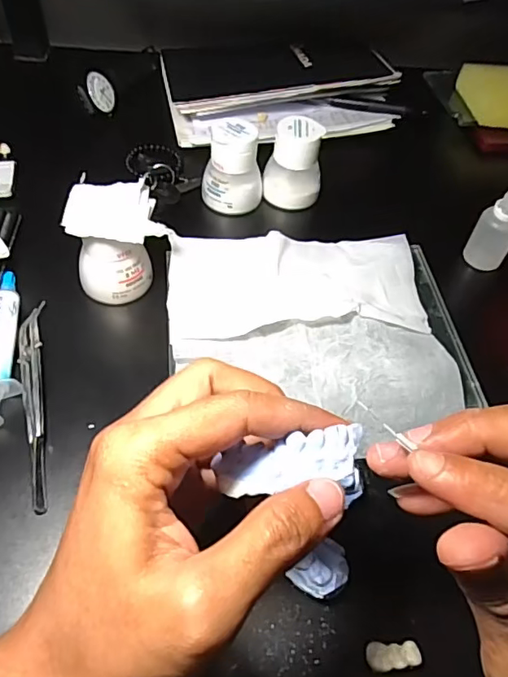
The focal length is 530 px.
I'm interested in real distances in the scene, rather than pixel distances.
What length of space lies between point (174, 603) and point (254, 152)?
0.345 m

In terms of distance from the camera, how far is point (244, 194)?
0.432m

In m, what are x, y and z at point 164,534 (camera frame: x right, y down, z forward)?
(-0.030, 0.064, 0.174)

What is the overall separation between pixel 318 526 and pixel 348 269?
0.240 meters

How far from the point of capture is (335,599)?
27.0 cm

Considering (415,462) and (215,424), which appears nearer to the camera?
(415,462)

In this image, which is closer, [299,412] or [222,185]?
[299,412]

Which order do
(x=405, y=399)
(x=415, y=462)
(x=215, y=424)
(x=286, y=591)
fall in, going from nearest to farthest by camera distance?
(x=415, y=462), (x=215, y=424), (x=286, y=591), (x=405, y=399)

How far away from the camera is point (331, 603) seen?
269 mm

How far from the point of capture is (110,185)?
0.348 meters

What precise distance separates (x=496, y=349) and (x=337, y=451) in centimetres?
29.2

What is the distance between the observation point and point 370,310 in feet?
1.164

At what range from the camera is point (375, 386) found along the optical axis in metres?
0.330

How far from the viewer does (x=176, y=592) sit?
0.154 metres

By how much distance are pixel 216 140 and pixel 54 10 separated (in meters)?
0.302

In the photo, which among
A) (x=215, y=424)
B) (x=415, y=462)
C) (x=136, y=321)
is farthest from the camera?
(x=136, y=321)

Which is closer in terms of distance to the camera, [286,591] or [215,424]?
[215,424]

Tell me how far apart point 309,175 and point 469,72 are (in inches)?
9.47

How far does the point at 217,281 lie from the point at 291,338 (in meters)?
0.065

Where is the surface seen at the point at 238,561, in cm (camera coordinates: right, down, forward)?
(-0.5, 6.7, 15.9)

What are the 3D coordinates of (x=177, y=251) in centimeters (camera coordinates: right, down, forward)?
(-5.3, -6.0, 36.4)

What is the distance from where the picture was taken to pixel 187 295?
35.4 cm

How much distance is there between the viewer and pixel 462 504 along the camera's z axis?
0.491 ft
